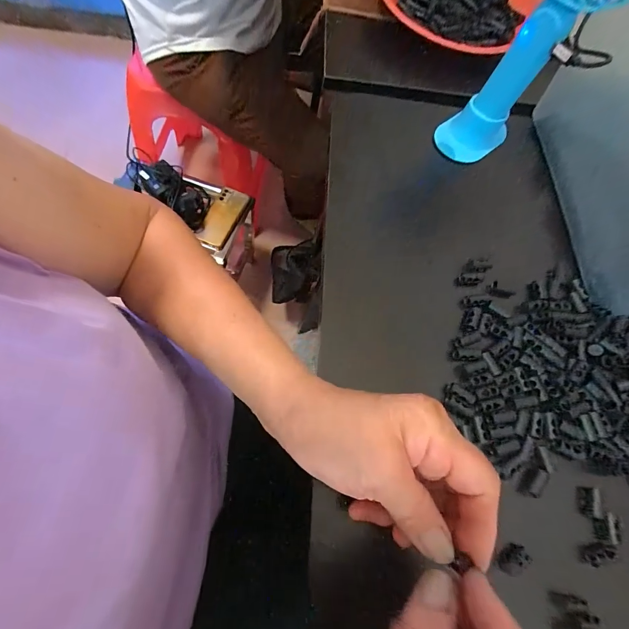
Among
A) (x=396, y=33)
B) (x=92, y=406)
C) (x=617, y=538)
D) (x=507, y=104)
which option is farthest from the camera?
(x=396, y=33)

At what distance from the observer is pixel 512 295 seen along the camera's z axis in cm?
31.1

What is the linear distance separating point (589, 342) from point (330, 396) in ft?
0.741

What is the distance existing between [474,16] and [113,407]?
569 mm

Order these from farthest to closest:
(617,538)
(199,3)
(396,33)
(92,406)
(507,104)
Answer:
(199,3), (396,33), (507,104), (617,538), (92,406)

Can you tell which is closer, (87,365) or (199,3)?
(87,365)

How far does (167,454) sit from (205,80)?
700mm

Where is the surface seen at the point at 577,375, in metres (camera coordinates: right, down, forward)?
(0.193, 0.046, 0.280)

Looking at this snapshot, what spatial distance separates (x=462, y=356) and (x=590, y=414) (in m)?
0.097

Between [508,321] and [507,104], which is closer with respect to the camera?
[508,321]

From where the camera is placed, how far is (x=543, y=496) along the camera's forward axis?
257mm

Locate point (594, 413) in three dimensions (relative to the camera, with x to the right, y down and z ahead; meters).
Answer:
(0.202, 0.072, 0.276)

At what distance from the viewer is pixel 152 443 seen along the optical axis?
20.5cm

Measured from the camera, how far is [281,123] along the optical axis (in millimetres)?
684

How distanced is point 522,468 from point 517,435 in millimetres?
22

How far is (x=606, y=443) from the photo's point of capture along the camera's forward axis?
0.271 meters

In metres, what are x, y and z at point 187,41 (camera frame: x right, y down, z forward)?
(-0.231, -0.487, 0.587)

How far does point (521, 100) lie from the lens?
0.396m

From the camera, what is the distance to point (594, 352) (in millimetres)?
290

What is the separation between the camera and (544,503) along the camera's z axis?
25.6 cm

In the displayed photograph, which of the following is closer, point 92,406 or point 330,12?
point 92,406

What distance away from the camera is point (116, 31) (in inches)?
50.91

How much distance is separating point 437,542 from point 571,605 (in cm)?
12.1
